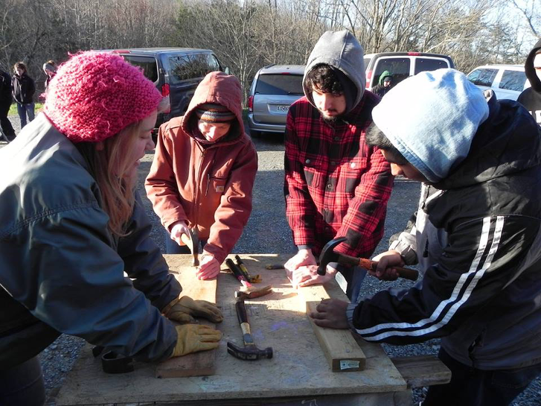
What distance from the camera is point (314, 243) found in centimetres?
254

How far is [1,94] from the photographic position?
32.8 ft

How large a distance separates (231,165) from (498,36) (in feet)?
81.7

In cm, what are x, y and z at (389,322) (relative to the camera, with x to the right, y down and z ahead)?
(42, 42, 156)

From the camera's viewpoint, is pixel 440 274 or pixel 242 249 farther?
pixel 242 249

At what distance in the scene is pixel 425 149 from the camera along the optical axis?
1371 mm

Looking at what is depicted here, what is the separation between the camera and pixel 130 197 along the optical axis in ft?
5.36

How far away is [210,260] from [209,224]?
53 centimetres

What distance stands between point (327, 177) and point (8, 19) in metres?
21.4

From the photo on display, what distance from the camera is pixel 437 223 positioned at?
4.96 ft

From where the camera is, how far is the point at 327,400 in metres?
1.47

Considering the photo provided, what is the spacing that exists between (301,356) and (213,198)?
49.6 inches

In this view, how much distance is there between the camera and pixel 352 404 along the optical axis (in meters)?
1.47

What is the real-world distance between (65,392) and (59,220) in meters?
0.61

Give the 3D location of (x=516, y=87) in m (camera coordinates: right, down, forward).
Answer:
(6.40, -3.01, 11.41)

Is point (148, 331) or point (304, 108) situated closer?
point (148, 331)

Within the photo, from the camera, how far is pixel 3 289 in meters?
1.24

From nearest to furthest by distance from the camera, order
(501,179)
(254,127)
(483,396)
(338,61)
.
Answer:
(501,179), (483,396), (338,61), (254,127)

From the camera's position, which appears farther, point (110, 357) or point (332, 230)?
point (332, 230)

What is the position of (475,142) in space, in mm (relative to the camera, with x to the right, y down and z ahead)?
(643, -189, 1371)

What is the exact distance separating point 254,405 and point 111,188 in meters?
0.84

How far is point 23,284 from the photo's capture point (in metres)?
1.17

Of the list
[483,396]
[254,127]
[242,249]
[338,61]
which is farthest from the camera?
[254,127]
